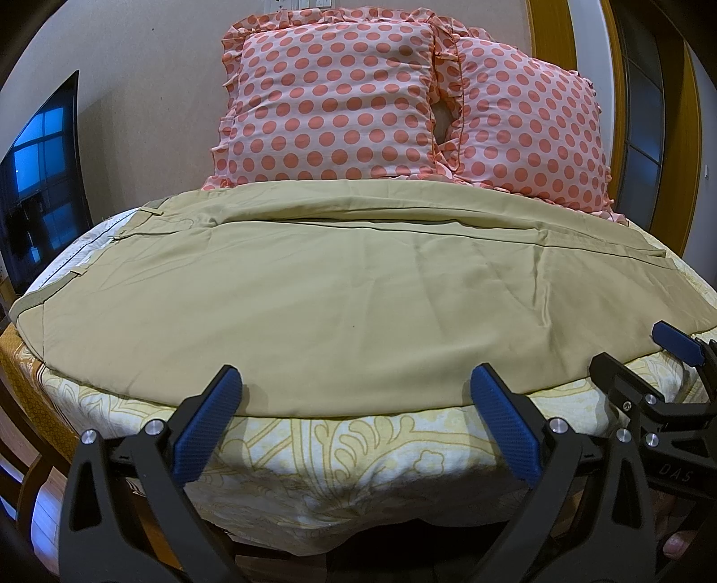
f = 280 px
1. Quick one: depth of the point at (x=543, y=189)?
a) 430 mm
b) 212 mm
c) 105 mm
d) 870 mm
a
2. Find the real distance, not the image one, between the point at (x=453, y=190) and the point at (x=390, y=451).
a) 192 mm
b) 361 mm
b
3. Depth to the point at (x=557, y=168), please.
a) 400 mm
b) 234 mm
c) 137 mm
a
